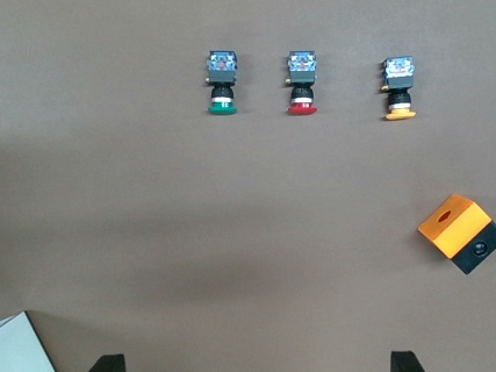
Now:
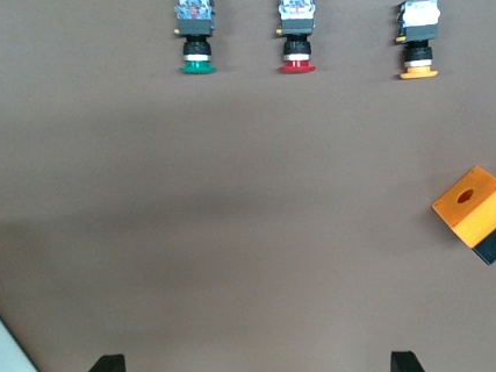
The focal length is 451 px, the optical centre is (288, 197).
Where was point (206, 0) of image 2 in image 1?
[231, 56]
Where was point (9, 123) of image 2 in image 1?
[65, 153]
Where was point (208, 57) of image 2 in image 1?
[231, 100]
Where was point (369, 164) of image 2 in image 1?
[363, 191]
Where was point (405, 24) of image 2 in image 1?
[388, 76]
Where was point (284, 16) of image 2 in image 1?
[292, 69]
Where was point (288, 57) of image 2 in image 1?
[295, 100]
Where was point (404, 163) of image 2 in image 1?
[392, 190]
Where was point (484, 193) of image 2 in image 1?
[459, 211]
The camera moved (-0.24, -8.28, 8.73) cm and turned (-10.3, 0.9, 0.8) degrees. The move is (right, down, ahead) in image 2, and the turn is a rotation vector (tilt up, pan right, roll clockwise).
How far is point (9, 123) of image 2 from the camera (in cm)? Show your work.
Same point in image 1: (65, 153)
Lens distortion: small
Without the rotation = (65, 153) rotated by (10.3, -0.9, -0.8) degrees = (47, 71)
Parallax in y = 71 - 123 = -52 px
Pixels from centre = 71 - 197 = -126 px
Depth = (focal length · move down - pixels from centre · move ahead) / parallax = (451 · (-8.28) - (-126) · 8.73) / (-52) = (-3734.28 - (-1099.98)) / (-52) = -2634.3 / (-52) = 50.7 cm
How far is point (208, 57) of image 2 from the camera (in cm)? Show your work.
Same point in image 1: (231, 100)
Lens distortion: small
Without the rotation = (231, 100) rotated by (10.3, -0.9, -0.8) degrees = (218, 11)
Parallax in y = 11 - 57 = -46 px
Pixels from centre = 11 - 197 = -186 px
Depth = (focal length · move down - pixels from centre · move ahead) / parallax = (451 · (-8.28) - (-186) · 8.73) / (-46) = (-3734.28 - (-1623.78)) / (-46) = -2110.5 / (-46) = 45.9 cm
